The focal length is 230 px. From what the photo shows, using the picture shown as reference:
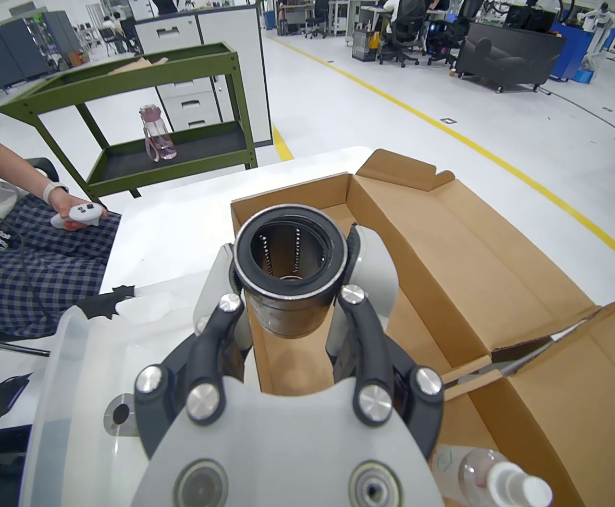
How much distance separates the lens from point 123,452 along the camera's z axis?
0.761ft

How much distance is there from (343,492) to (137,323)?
0.322 meters

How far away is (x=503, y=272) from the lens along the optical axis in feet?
1.060

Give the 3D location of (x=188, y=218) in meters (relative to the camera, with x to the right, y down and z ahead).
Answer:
(-0.217, -0.051, 0.463)

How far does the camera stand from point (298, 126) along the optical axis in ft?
6.766

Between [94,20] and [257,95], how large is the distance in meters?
5.568

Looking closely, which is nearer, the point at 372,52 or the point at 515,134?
the point at 515,134

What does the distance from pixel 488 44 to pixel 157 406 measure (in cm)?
386.2

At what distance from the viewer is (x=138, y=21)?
1180 millimetres

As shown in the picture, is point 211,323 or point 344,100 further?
point 344,100

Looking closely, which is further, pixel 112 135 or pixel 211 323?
pixel 112 135

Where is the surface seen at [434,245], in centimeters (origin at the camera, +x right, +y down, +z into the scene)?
(18.5, 0.1, 30.1)

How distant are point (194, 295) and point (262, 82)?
1824mm

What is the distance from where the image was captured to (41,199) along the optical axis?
55.8 cm

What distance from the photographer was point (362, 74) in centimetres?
296.5

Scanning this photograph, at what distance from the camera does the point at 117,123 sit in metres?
2.369

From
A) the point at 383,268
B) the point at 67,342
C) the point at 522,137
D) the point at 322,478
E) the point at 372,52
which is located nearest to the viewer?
the point at 322,478

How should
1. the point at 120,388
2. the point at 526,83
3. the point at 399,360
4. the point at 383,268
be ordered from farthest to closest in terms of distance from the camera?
the point at 526,83 > the point at 120,388 > the point at 383,268 > the point at 399,360

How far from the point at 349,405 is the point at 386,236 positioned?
30.5 centimetres

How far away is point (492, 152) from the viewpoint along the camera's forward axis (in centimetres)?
161.7

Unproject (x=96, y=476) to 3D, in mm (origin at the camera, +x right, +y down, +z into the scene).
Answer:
(-214, 250, 217)

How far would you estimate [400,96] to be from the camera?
7.943 ft

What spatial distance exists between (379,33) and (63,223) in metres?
4.382
